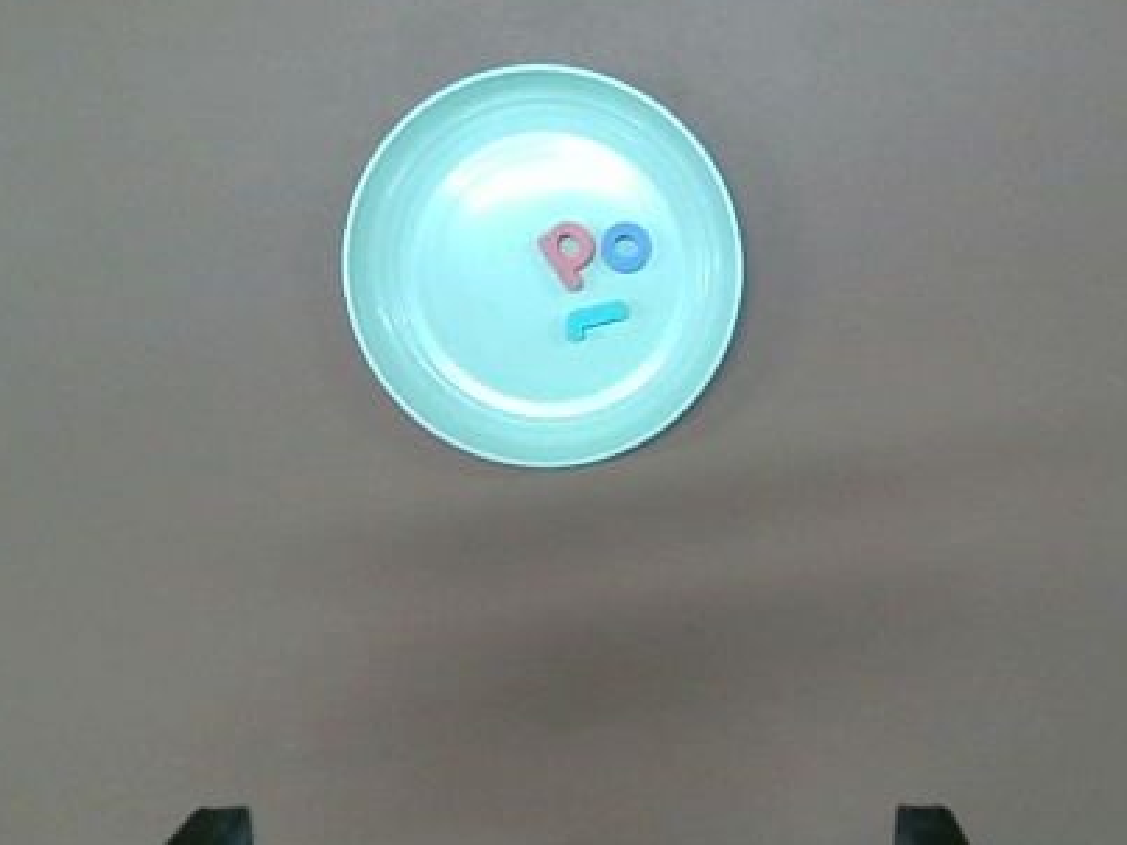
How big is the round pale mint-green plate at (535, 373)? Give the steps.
Real size ≈ 19.7 cm
Edge pixels: (401, 125), (684, 408)
Size in the image = √((684 − 401)² + (408 − 125)²) = 400 px
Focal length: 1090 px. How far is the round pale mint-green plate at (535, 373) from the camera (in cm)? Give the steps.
Distance = focal length × real size ÷ size in the image = 1090 × 19.7 ÷ 400 = 53.7 cm
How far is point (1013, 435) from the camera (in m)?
0.576
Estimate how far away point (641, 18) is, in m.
0.542
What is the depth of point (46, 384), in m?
0.569
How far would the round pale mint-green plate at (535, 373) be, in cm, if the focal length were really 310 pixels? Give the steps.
Distance = focal length × real size ÷ size in the image = 310 × 19.7 ÷ 400 = 15.3 cm
